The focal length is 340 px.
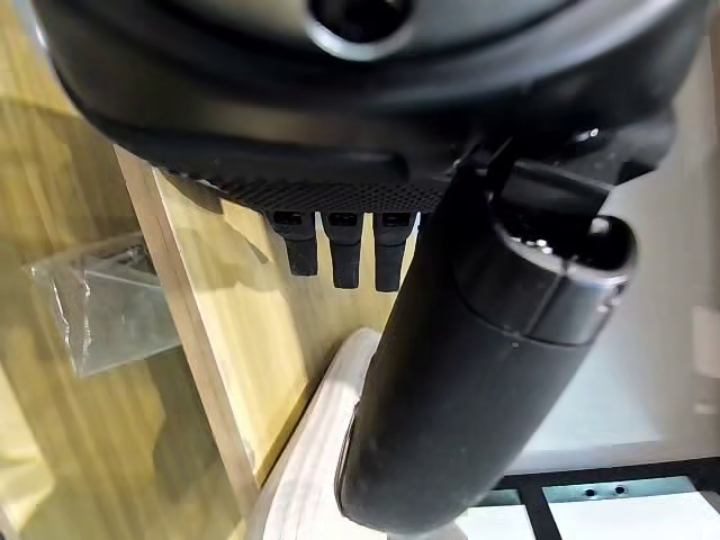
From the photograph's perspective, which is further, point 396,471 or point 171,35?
point 396,471

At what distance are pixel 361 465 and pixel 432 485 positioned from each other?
1.8 cm

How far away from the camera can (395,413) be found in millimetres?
68

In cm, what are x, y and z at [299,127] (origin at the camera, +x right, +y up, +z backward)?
(-1.1, 2.3, -5.0)

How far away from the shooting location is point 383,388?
0.07m

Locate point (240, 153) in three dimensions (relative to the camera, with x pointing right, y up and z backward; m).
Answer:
(-0.023, 0.022, -0.057)

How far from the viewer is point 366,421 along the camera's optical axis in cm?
7.9

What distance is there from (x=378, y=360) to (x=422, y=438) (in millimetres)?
18

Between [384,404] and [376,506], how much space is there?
0.098 feet

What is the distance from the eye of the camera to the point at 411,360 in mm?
63

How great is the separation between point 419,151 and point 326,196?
31 mm

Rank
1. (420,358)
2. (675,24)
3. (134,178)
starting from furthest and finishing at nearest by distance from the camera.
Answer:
(134,178) > (420,358) > (675,24)

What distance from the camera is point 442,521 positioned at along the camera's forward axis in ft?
0.27

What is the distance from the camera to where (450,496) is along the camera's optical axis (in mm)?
73

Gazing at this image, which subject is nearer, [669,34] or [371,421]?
[669,34]

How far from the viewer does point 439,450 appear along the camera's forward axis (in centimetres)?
6.7

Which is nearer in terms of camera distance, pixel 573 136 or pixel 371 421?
pixel 573 136

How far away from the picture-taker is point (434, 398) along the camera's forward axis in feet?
0.20

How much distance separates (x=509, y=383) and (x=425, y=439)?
0.070 ft

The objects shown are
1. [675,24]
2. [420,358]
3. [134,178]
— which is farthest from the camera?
[134,178]

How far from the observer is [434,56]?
0.140ft

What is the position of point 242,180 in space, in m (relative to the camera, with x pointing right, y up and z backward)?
(-0.027, 0.021, -0.069)

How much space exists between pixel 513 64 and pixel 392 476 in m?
0.08
